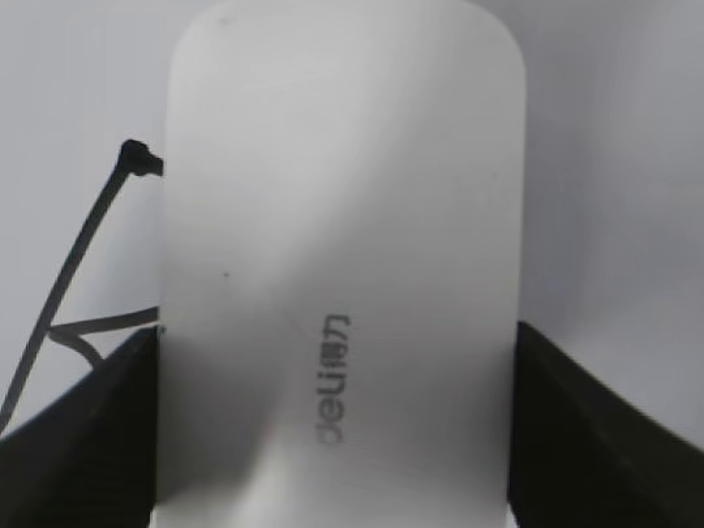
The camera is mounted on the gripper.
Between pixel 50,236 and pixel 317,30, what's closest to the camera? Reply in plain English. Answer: Looks like pixel 317,30.
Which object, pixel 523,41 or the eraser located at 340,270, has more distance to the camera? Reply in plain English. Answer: Pixel 523,41 is the more distant one.
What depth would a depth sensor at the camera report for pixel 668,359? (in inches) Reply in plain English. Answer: Depth: 5.4 in.
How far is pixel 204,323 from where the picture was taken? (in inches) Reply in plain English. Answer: Depth: 4.2 in.
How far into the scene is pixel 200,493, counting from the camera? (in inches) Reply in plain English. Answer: 4.3 in or so.
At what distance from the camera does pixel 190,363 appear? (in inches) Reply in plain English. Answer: 4.3 in.
